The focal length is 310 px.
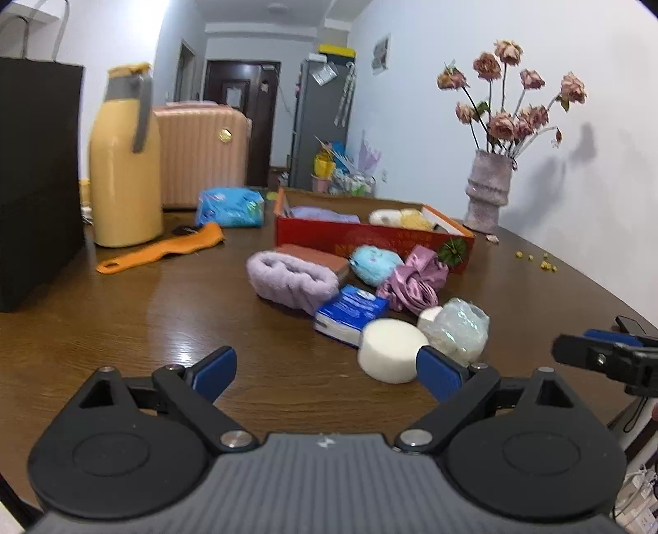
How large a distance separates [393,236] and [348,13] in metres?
3.679

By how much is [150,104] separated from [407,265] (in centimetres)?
44.1

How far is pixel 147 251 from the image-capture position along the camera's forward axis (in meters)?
0.427

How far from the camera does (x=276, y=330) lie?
302 millimetres

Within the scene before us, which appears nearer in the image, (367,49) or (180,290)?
(180,290)

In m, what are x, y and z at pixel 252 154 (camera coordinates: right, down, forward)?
(-1.196, -1.896, 4.490)

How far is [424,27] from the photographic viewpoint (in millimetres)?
1370

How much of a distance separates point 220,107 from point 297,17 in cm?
400.9

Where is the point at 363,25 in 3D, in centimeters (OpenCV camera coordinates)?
(37.0, -262.7, 243.3)

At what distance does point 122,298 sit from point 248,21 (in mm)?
4812

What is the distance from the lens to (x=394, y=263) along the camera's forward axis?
1.384 feet

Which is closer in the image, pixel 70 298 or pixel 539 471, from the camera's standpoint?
pixel 539 471

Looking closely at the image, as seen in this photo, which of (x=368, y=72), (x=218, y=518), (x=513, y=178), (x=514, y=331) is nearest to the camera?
(x=218, y=518)

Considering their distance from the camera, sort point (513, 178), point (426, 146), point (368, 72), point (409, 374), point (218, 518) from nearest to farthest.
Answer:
point (218, 518) < point (409, 374) < point (513, 178) < point (426, 146) < point (368, 72)

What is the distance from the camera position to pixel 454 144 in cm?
129.0

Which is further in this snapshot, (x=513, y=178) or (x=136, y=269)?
(x=513, y=178)

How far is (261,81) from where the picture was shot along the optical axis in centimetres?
401.1

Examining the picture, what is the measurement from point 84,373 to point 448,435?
0.919ft

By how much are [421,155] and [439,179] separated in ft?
0.842

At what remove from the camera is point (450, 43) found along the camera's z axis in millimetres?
1167

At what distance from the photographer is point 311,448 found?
0.055 meters

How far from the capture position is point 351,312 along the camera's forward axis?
0.991 ft

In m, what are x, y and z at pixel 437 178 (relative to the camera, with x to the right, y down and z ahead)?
(0.558, -0.489, 1.451)
